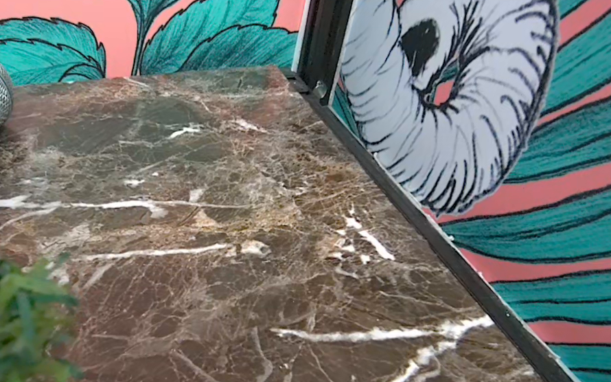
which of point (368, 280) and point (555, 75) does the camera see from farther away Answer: point (555, 75)
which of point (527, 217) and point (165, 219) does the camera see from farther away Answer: point (527, 217)
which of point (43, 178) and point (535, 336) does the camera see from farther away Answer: point (535, 336)
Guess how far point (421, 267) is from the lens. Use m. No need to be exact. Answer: 0.28
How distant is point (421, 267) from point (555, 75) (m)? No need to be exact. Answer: 0.13
